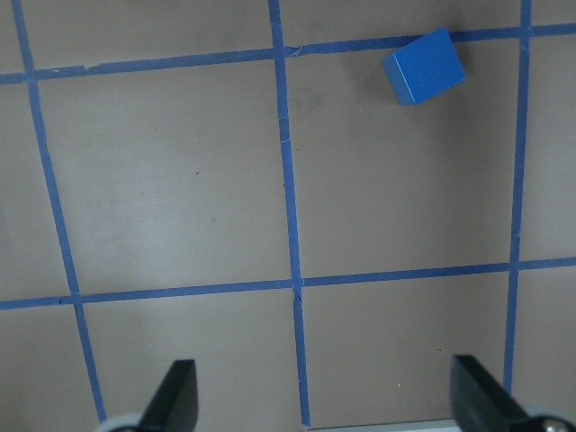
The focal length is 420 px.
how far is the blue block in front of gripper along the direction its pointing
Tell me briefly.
8.5 in.
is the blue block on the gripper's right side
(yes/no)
Yes.
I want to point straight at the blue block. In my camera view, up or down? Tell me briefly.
Go up.
